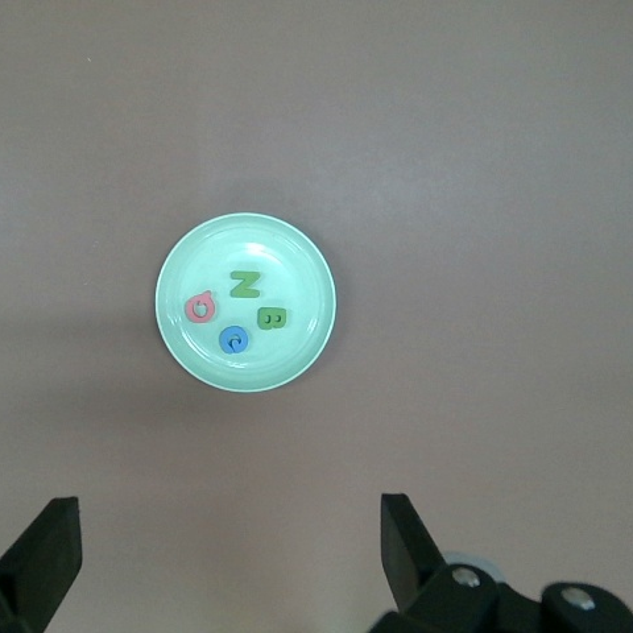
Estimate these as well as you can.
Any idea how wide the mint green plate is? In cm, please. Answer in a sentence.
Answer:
I'd estimate 19.7 centimetres.
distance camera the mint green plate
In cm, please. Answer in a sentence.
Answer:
It's 57.9 centimetres away.
